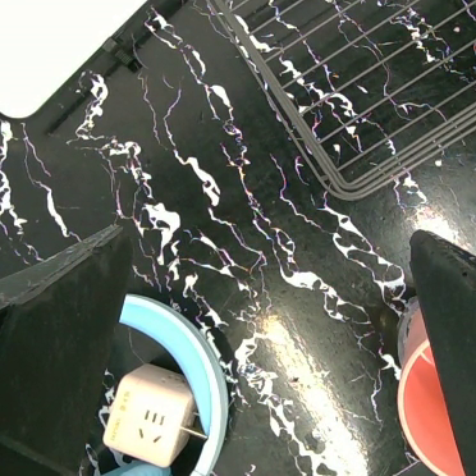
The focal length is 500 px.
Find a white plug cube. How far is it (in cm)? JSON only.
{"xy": [152, 408], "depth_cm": 38.6}
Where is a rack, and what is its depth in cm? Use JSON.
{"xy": [376, 40], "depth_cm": 46.5}
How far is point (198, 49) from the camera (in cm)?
48.7
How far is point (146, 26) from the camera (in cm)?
49.9
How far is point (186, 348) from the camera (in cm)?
40.5
